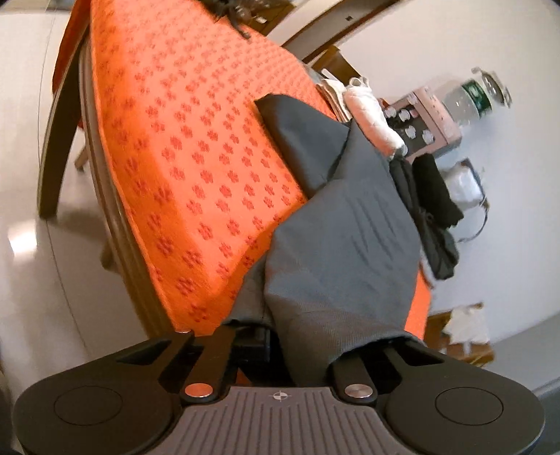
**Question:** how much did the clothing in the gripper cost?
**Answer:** can't tell from a photo

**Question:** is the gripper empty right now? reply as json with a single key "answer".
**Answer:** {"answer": "no"}

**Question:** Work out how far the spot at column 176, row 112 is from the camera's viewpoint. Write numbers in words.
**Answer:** Twenty centimetres

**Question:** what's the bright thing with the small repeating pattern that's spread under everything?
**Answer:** it's an orange patterned cloth covering the table.

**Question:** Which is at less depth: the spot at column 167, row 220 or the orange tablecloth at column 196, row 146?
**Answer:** The spot at column 167, row 220

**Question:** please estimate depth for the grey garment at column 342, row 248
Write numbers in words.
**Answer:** Twenty-four centimetres

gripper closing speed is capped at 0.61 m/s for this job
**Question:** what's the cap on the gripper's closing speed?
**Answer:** the closing speed is capped at 0.61 m/s.

